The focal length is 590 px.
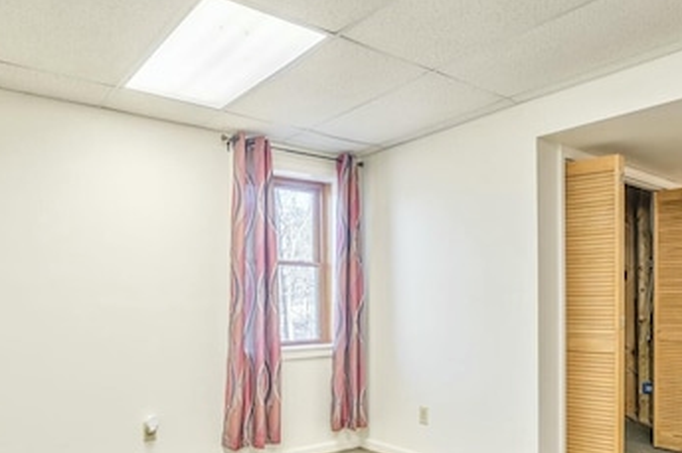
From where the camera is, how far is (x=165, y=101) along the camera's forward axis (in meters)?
3.67

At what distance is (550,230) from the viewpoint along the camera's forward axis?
11.6 ft

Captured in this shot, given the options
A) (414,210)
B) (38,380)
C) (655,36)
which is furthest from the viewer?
(414,210)

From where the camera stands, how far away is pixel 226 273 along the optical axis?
413 centimetres

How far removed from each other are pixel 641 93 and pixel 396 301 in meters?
2.22

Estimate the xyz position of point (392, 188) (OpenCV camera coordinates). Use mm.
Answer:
(406, -273, 4557)

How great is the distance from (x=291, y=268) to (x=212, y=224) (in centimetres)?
77

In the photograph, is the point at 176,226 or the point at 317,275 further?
the point at 317,275

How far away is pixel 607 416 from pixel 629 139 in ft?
5.48

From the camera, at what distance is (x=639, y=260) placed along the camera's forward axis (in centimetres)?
537

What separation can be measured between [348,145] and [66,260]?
2080 mm

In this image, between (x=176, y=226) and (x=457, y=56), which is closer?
(x=457, y=56)

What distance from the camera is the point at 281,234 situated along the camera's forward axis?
463cm

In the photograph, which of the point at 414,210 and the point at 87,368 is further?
the point at 414,210

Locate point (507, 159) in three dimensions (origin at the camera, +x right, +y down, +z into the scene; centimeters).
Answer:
(103, -40, 364)

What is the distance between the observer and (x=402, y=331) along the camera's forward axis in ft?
14.3

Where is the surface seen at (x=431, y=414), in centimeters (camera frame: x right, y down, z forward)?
(65, 133, 402)

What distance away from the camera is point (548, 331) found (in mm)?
3460

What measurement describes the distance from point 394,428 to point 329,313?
104cm

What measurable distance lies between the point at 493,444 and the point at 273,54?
2.60 metres

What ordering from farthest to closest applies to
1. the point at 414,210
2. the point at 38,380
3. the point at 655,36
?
the point at 414,210 → the point at 38,380 → the point at 655,36

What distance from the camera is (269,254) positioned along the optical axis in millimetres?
4177

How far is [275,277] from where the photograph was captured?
4.19m
